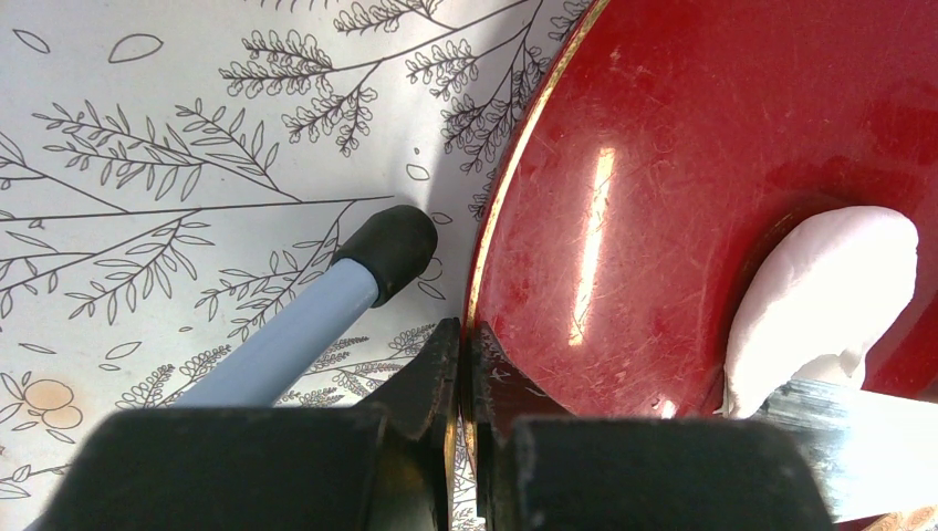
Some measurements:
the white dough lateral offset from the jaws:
138 millimeters to the right
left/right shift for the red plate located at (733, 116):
86 millimeters to the right
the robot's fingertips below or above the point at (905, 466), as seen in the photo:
above
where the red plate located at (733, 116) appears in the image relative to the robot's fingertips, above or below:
above
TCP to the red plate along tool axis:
54 millimeters
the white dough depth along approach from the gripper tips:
26 millimeters
